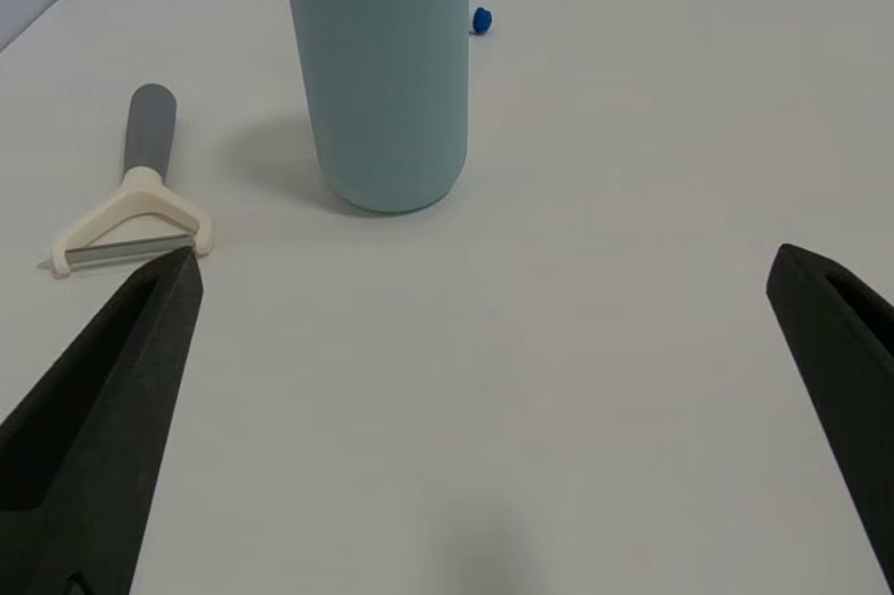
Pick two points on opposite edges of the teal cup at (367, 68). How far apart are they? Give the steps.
Actual span ≈ 6.6 cm
Edge pixels: (302, 70), (466, 66)
Span in the image = sqrt((466 - 302)^2 + (70 - 66)^2) = 164 px
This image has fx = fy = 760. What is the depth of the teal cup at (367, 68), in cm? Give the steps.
Distance = focal length * actual span / span in the image = 760 * 6.6 / 164 = 30.6 cm
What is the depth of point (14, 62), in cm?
50.4
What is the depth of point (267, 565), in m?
0.209
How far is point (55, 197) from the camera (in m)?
0.366
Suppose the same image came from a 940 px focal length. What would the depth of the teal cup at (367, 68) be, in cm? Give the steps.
Distance = focal length * actual span / span in the image = 940 * 6.6 / 164 = 37.8 cm
